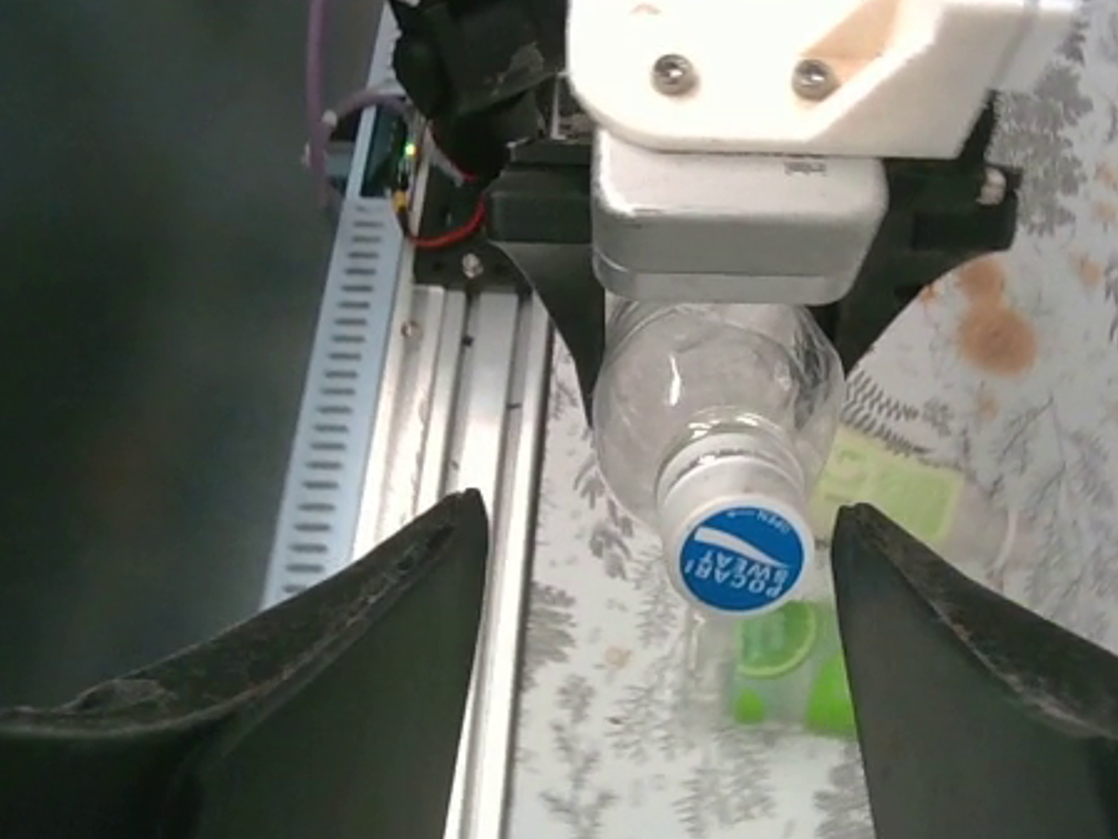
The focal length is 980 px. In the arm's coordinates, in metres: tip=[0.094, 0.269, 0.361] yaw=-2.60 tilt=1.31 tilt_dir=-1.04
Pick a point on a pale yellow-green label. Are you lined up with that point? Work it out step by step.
Pale yellow-green label: at (867, 474)
Where the gripper would land if lowered straight down: (636, 754)
Gap right in the picture: about 0.106 m
Gap up in the picture: about 0.120 m
Picture right, in the arm's axes = (cos(yaw), sin(yaw)) = (cos(-2.60), sin(-2.60)) = (-0.857, -0.516)
Picture up, in the arm's axes = (-sin(yaw), cos(yaw)) = (0.516, -0.857)
Move = gap right * picture right + gap up * picture up = 0.106 * (-0.857, -0.516) + 0.120 * (0.516, -0.857) = (-0.029, -0.158) m
New position = tip + move = (0.094, 0.269) + (-0.029, -0.158) = (0.065, 0.111) m
Length of the move = sqrt((-0.029)^2 + (-0.158)^2) = 0.161 m
Lined up (within 0.02 m)? 0.161 >= 0.02, so no
